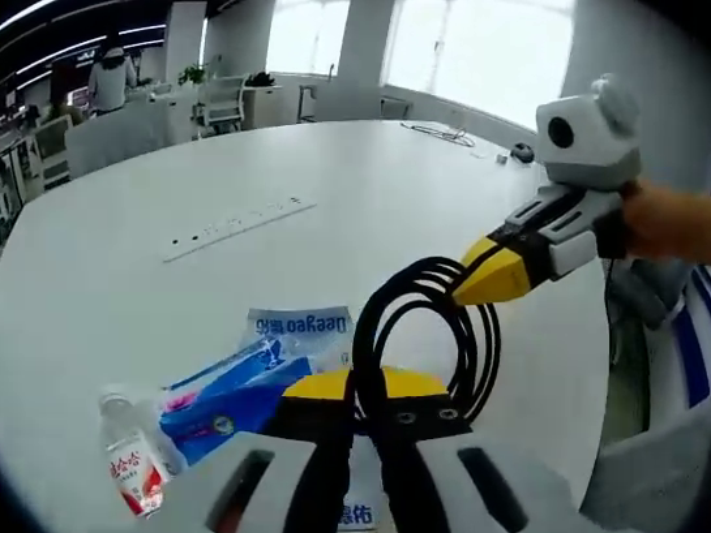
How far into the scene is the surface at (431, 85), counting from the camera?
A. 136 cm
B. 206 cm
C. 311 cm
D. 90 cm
B. 206 cm
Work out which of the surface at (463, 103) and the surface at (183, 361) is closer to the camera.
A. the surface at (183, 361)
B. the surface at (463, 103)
A. the surface at (183, 361)
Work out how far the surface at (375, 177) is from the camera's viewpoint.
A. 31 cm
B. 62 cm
B. 62 cm
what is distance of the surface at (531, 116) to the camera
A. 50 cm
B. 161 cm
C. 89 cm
B. 161 cm
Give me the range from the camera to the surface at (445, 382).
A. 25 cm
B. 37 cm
A. 25 cm
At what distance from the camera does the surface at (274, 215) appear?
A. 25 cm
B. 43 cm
B. 43 cm
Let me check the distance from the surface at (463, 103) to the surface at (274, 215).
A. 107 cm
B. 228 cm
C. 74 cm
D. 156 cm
B. 228 cm
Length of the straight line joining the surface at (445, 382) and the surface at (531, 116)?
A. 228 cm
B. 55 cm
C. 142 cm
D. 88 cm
A. 228 cm
